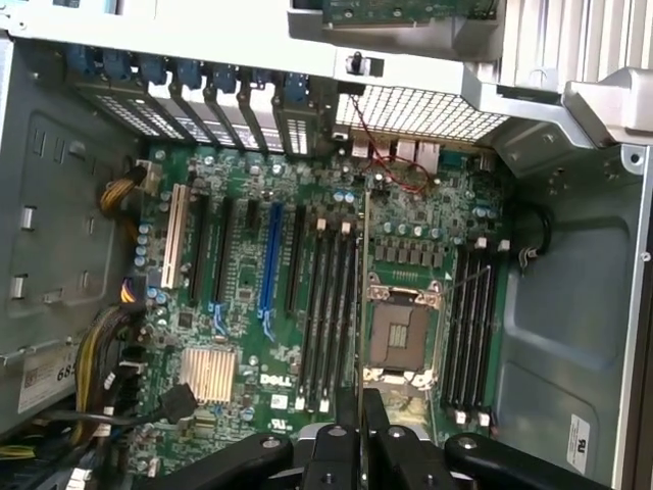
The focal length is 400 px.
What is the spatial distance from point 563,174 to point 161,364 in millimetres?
344

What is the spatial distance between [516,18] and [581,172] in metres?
0.213

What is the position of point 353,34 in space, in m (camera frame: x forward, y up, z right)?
(0.360, 0.194, 0.025)

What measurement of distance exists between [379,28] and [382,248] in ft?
0.638

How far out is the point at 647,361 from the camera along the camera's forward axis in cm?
20.1

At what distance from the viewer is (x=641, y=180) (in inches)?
8.13

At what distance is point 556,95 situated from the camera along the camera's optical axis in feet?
0.716

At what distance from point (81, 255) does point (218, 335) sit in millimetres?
124

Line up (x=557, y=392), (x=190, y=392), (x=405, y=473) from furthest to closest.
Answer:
1. (x=190, y=392)
2. (x=557, y=392)
3. (x=405, y=473)

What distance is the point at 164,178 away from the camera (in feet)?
1.129

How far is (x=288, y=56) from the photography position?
19.7 cm

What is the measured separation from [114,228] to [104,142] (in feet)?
0.219

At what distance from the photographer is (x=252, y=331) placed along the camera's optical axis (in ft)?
1.134

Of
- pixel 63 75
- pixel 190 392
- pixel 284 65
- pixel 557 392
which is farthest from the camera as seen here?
pixel 190 392

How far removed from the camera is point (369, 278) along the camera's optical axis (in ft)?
1.150

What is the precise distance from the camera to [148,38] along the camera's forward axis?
0.636 feet

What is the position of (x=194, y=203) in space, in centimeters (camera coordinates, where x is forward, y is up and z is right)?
(34.3, 3.9, -11.2)

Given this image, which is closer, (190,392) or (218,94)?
(218,94)

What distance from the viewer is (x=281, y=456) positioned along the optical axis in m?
0.090

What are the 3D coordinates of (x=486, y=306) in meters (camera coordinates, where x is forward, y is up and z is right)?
(0.351, -0.050, 0.141)

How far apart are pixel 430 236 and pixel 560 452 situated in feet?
0.592

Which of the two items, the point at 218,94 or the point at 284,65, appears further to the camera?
the point at 218,94

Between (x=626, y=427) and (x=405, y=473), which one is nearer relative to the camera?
(x=405, y=473)
